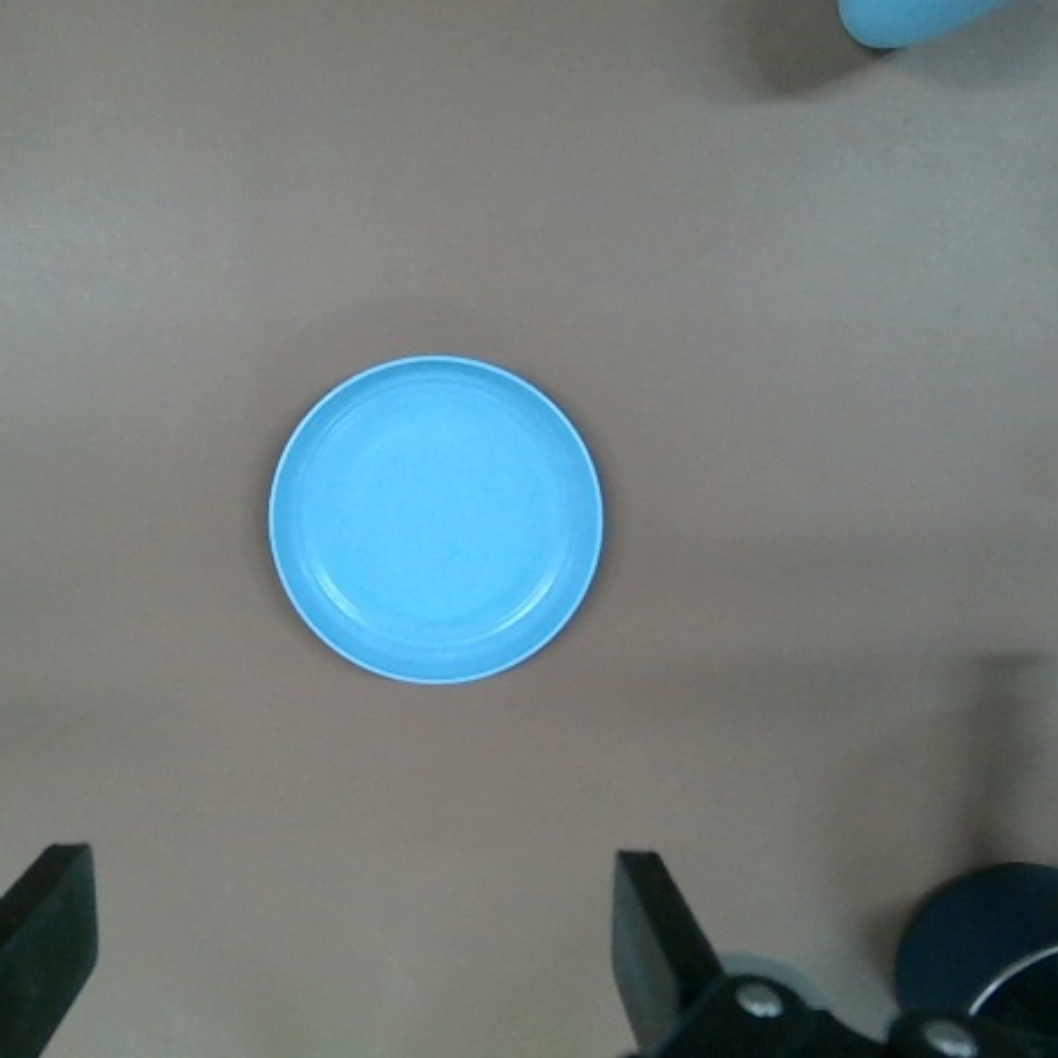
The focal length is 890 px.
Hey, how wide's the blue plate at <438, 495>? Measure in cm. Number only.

20

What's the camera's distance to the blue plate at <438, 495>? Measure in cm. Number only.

54

